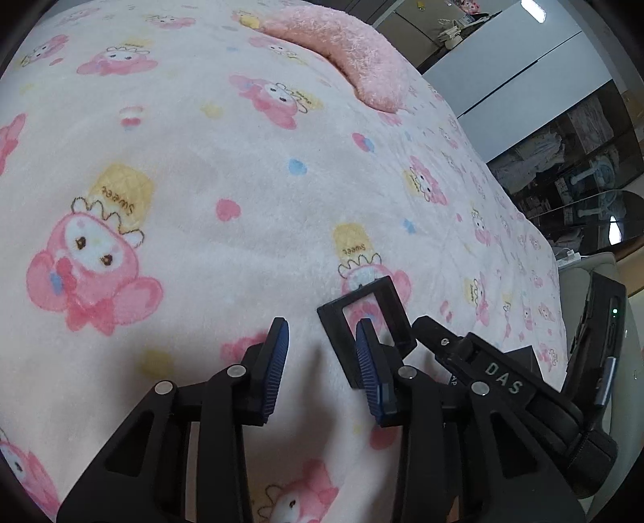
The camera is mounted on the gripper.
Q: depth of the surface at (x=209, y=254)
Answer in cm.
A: 13.3 centimetres
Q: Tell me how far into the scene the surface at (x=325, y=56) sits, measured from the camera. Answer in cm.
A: 36.4 centimetres
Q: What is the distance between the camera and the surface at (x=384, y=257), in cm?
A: 22.6 centimetres
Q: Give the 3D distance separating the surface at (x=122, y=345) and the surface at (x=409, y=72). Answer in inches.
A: 38.8 inches
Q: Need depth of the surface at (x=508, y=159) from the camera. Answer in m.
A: 1.291 metres
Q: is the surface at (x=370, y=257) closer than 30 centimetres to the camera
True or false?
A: true
